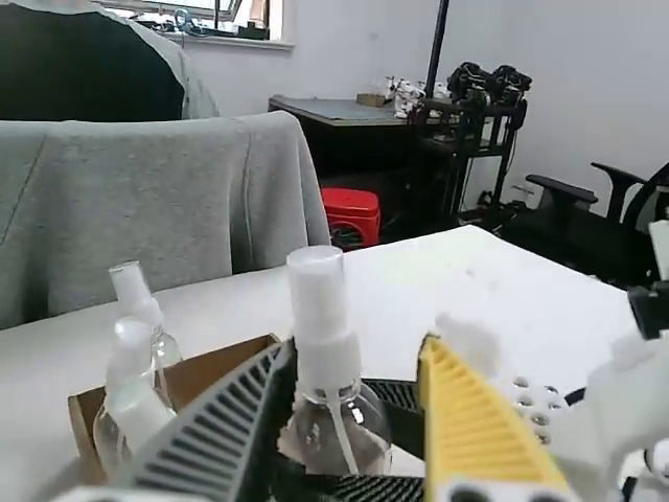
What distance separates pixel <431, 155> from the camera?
~203.0 centimeters.
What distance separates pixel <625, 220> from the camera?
~143.4 centimeters.
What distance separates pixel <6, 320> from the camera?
~45.1 centimeters.
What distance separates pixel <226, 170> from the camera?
~51.4 centimeters.
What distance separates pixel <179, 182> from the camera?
~48.4 centimeters.
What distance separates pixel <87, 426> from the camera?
~31.3 centimeters.
